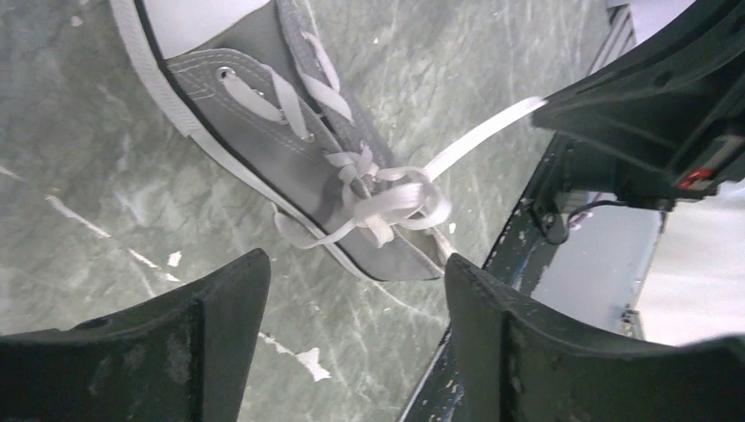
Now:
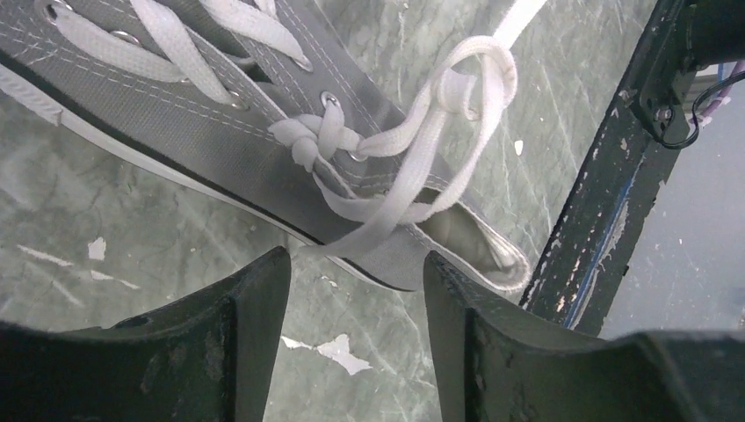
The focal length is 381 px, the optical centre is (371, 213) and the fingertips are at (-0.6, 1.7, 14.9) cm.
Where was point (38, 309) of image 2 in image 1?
[127, 295]
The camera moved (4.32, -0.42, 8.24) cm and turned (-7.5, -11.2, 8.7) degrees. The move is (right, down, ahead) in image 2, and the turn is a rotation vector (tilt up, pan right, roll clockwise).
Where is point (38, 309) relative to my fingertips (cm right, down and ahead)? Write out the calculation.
In image 1: (127, 295)
Lens distortion: small
Corrected for the turn = (127, 295) rotated by (7.5, 11.2, -8.7) degrees = (235, 265)
Shift in x = 235 - 38 = 197 px
Pixels from centre = 235 - 371 = -136 px
Depth = (focal length * move right - pixels from centre * move ahead) / shift = (381 * 4.32 - (-136) * 8.24) / 197 = (1645.92 - (-1120.64)) / 197 = 2766.56 / 197 = 14.0 cm
Right of the camera ~ -12.4 cm
Down from the camera ~ 3.6 cm
Offset = (right, down, depth) - fingertips = (-12.4, 3.6, 14.0) - (-0.6, 1.7, 14.9) = (-11.8, 1.9, -0.9) cm
If I closed now, would that point be between the fingertips? no
